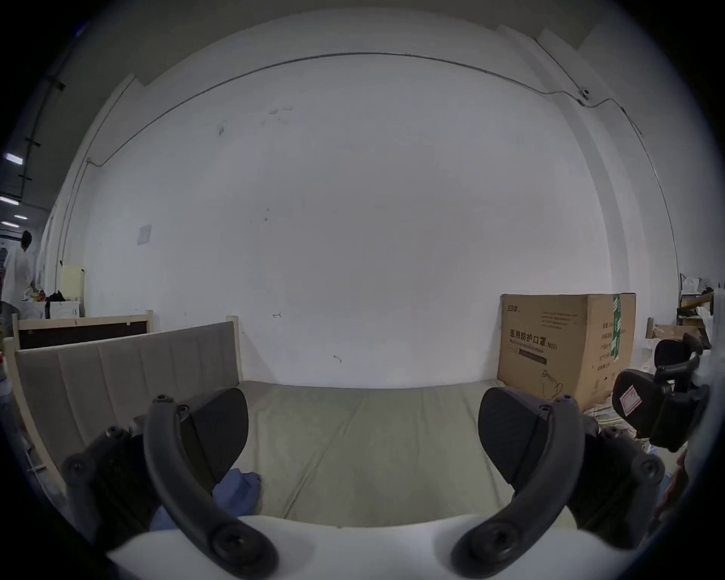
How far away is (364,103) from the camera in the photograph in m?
1.11

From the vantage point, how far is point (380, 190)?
3.600 ft

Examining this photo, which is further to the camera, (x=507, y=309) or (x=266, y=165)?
(x=266, y=165)

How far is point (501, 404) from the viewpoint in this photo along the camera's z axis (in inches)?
2.74

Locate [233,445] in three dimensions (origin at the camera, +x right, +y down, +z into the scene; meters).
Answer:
(-0.053, 0.063, 0.063)

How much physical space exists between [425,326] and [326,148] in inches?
46.80

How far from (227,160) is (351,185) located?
37.74 inches

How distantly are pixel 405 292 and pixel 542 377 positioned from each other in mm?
785

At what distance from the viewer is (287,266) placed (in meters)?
1.10

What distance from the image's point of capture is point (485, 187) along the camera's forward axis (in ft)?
3.51

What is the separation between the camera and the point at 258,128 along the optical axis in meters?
1.14

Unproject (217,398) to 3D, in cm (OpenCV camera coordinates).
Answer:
(-5.5, 4.1, 6.2)

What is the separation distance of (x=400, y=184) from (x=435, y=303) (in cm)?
68.1

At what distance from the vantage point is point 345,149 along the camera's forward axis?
111.0 centimetres

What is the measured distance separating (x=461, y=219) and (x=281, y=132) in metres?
1.30

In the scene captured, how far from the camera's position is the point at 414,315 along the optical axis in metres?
1.08

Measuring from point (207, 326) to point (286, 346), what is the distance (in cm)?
42.6

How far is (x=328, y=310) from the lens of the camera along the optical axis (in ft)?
3.57

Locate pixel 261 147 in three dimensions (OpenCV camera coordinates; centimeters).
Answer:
(-68.4, -97.0, 113.4)
